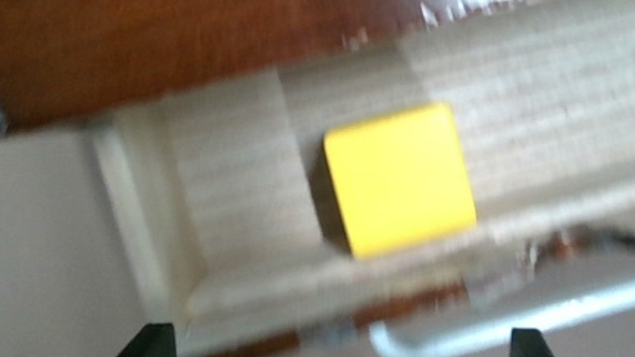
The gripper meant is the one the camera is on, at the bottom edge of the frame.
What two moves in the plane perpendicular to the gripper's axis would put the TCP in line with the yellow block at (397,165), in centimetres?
1.6cm to the right, then 4.2cm up
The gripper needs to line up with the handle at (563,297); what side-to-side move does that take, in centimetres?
8.8cm to the right
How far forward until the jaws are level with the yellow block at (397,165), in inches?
around 2.2in
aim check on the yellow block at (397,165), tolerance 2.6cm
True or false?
false
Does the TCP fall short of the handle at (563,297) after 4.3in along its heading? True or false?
false
